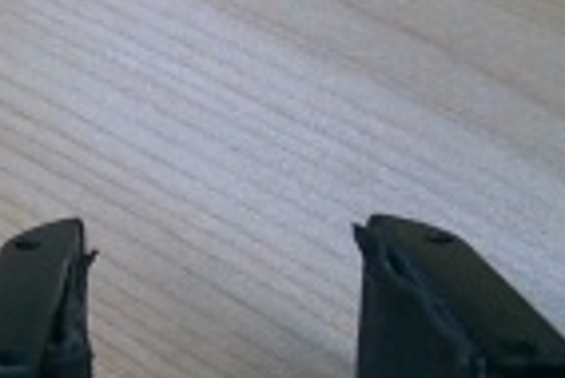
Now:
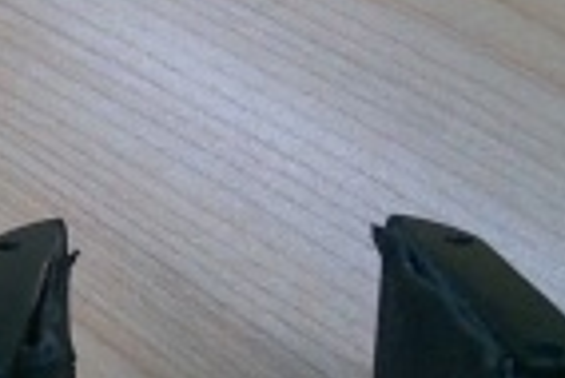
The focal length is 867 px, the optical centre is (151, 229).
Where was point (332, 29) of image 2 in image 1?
[259, 79]
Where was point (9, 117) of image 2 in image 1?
out of view
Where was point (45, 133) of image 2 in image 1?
out of view
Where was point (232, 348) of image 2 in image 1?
out of view
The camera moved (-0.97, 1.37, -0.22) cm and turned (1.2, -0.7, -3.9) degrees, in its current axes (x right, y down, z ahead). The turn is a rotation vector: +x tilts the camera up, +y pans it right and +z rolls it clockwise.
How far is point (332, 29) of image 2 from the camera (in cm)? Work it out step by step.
In image 1: (259, 79)
Lens distortion: small
Without the rotation = (259, 79) rotated by (-1.2, 0.7, 3.9) degrees = (279, 105)
Parallax in y = 105 - 29 = 76 px
Pixels from centre = 105 - 229 = -124 px
Depth = (focal length × move down - pixels from centre × move ahead) / parallax = (867 × 1.37 - (-124) × (-0.22)) / 76 = (1187.79 - 27.28) / 76 = 1160.51 / 76 = 15.3 cm
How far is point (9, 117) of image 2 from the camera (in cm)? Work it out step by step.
In image 1: out of view, so can't triangulate
Depth by eye ≈ 15.6 cm
